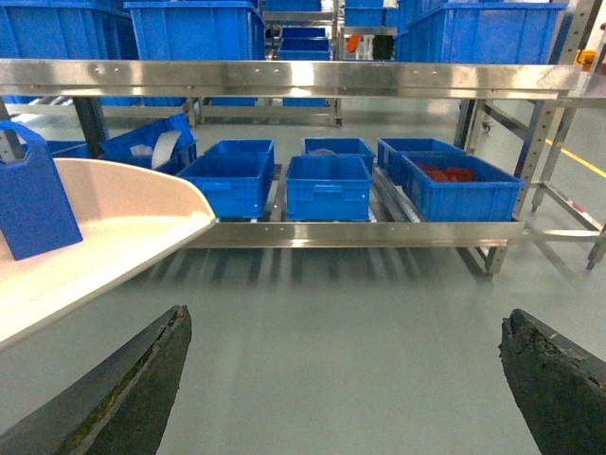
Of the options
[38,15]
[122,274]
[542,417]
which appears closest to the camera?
[542,417]

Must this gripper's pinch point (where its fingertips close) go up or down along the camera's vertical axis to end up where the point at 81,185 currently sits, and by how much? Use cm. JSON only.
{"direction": "up", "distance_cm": 6.6}

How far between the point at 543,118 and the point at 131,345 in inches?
63.62

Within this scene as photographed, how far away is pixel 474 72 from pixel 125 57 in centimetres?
111.6

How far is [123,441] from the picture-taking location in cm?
7.2

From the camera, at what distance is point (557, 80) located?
3.837 feet

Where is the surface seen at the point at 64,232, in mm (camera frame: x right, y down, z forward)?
(-189, -3, 290)

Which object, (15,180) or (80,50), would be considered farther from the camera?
(80,50)

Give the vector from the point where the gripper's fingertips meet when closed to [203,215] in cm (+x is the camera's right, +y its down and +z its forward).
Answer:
(-9.5, -3.9, 20.3)

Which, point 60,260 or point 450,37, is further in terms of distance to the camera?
point 450,37

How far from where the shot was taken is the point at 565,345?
0.100 m

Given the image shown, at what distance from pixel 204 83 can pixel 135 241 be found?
37.23 inches

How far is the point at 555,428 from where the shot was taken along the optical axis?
0.079 metres

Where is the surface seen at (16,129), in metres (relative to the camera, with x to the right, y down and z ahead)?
(-0.217, -0.079, 0.278)

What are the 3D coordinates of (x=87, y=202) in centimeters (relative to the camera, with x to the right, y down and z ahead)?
(-18.8, -2.9, 31.9)

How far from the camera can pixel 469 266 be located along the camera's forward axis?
1.801m

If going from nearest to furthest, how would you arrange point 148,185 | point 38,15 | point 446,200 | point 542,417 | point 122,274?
point 542,417 → point 122,274 → point 148,185 → point 38,15 → point 446,200

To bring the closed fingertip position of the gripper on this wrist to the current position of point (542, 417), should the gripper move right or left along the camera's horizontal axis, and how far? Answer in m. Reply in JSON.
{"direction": "right", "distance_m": 0.042}

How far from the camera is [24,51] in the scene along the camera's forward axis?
1098 millimetres

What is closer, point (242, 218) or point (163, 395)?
point (163, 395)

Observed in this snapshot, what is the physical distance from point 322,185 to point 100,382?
1.311 m

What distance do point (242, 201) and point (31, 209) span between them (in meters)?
1.142

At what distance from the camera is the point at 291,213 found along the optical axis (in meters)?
1.415

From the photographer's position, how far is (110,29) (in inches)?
44.97

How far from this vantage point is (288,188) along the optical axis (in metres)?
1.369

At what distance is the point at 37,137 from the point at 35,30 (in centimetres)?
111.4

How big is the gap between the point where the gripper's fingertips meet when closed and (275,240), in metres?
1.306
